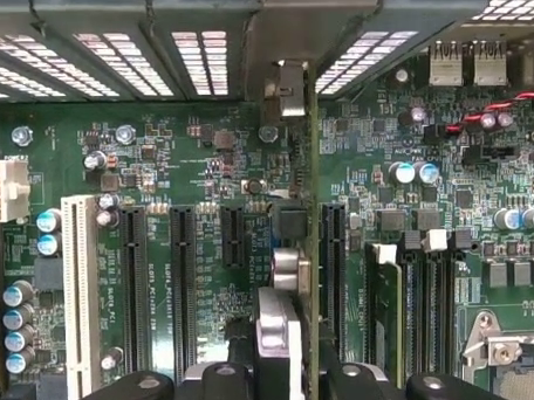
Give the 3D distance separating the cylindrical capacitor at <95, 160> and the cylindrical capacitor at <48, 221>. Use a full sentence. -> The vector from the cylindrical capacitor at <95, 160> to the cylindrical capacitor at <48, 221> has a length of 3.1 cm.
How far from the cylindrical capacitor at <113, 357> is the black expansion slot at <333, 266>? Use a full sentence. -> In the real scene, the black expansion slot at <333, 266> and the cylindrical capacitor at <113, 357> are separated by 9.7 cm, point to point.
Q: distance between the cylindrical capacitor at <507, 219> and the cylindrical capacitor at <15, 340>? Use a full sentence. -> Going straight from the cylindrical capacitor at <507, 219> to the cylindrical capacitor at <15, 340> covers 20.6 cm.
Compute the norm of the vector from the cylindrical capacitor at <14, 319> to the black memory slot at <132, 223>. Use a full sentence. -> The black memory slot at <132, 223> lies at a distance from the cylindrical capacitor at <14, 319> of about 6.0 cm.
